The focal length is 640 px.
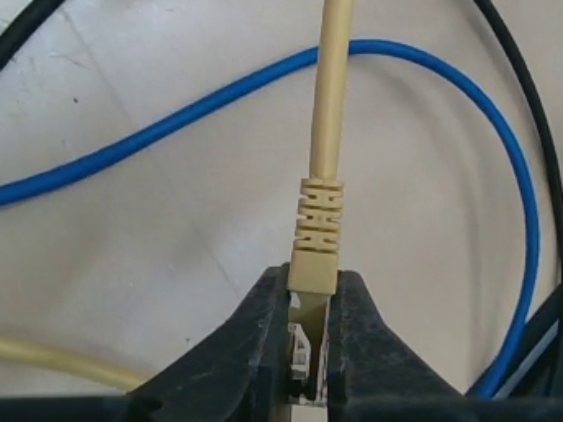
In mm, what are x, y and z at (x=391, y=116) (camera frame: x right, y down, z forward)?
(48, -41, 273)

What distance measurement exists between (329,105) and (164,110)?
0.110 metres

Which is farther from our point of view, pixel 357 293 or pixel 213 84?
pixel 213 84

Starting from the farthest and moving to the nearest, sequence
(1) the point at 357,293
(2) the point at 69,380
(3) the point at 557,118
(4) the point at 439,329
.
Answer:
(3) the point at 557,118 > (4) the point at 439,329 > (2) the point at 69,380 > (1) the point at 357,293

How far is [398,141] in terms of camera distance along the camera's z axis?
275 mm

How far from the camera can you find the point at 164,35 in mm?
222

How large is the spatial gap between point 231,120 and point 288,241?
0.166 ft

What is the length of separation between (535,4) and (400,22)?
98 millimetres

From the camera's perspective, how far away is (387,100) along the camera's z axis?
0.271 meters

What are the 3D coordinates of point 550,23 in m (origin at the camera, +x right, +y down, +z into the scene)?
(0.143, -0.100, 0.329)

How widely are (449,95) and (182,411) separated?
24.8 centimetres

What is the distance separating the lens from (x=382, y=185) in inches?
10.63

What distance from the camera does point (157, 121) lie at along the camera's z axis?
21.7 centimetres

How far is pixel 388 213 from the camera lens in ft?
0.893

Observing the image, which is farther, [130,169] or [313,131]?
[130,169]

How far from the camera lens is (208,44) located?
0.754ft

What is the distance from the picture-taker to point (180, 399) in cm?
7.6

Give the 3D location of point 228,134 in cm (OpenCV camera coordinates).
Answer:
(-1.9, -2.7, 23.4)

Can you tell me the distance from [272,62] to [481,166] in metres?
0.121

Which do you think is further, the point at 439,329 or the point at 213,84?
the point at 439,329

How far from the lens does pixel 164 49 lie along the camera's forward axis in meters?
0.222

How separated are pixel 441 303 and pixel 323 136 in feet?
0.608

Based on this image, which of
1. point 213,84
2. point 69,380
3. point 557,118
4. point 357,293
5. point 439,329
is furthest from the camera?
point 557,118
